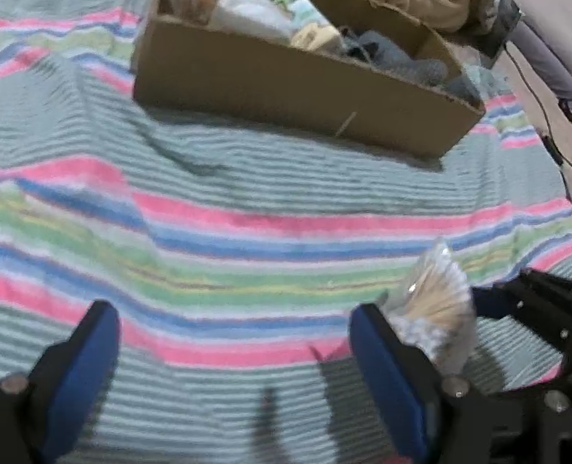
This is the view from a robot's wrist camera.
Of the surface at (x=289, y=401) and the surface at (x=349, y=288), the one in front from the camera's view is the surface at (x=289, y=401).
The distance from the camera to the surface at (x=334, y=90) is 224mm.
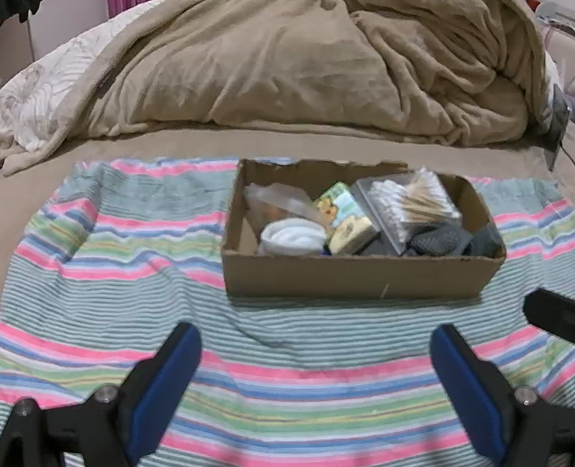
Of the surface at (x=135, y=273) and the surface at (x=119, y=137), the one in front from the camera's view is the surface at (x=135, y=273).
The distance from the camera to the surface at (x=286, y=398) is 244mm.
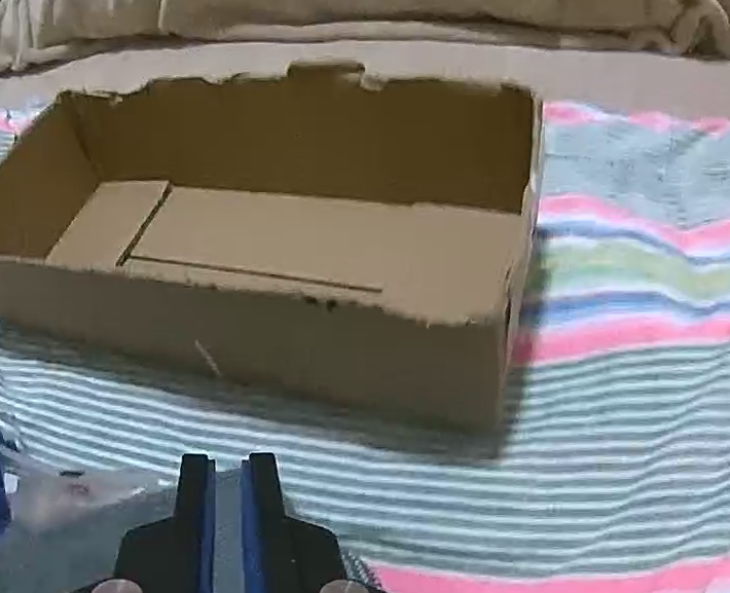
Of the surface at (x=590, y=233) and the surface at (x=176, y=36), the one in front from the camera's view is the surface at (x=590, y=233).
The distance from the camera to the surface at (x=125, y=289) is 210mm.
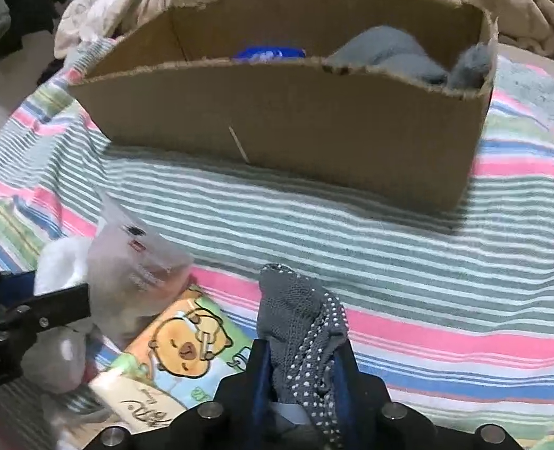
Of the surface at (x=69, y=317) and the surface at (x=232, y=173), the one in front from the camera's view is the surface at (x=69, y=317).
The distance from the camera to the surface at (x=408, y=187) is 133mm.
